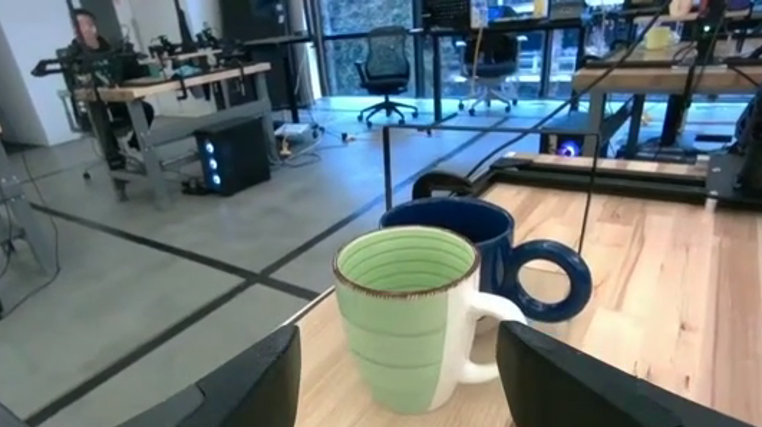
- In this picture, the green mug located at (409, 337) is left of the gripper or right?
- Right, that's it.
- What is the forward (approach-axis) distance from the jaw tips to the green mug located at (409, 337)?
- 13.6 centimeters along the approach axis.
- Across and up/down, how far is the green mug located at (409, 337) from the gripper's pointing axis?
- Shift 2.1 centimeters to the right and 7.3 centimeters down.
